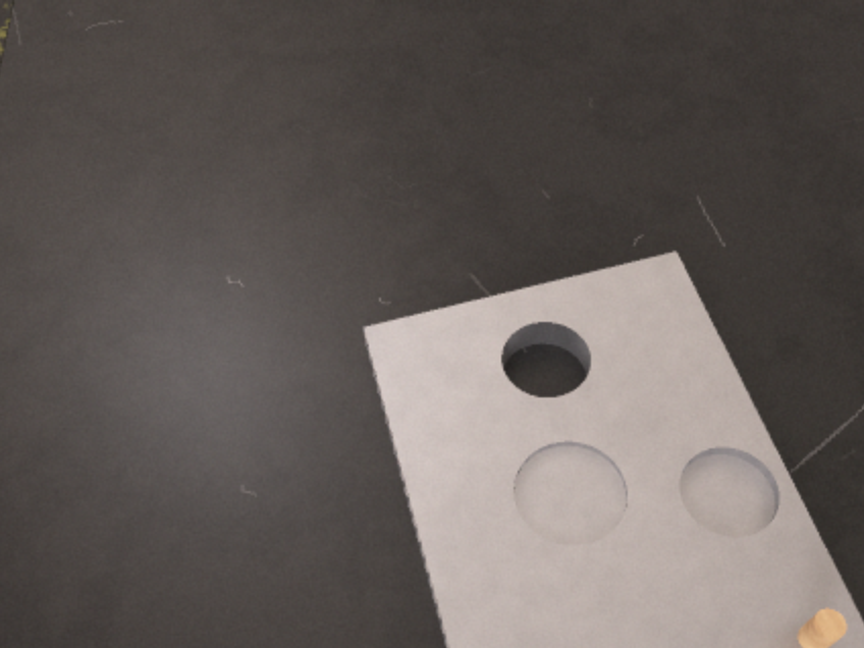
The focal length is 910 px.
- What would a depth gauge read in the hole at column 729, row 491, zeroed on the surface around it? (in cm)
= 0.6
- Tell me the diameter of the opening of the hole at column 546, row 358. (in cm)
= 3.4
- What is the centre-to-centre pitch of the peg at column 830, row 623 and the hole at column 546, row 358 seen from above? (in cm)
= 13.1
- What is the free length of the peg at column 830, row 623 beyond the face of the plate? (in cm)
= 1.7
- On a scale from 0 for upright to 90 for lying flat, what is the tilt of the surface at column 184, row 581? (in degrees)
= 90
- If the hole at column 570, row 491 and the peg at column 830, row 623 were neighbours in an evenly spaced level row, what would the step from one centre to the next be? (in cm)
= 8.9
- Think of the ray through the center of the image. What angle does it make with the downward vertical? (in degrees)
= 34
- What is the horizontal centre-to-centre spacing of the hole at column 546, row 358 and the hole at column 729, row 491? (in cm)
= 8.1
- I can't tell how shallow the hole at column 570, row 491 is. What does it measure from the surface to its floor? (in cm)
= 0.3
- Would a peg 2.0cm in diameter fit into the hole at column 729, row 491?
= Yes
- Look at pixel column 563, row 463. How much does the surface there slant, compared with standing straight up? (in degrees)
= 90
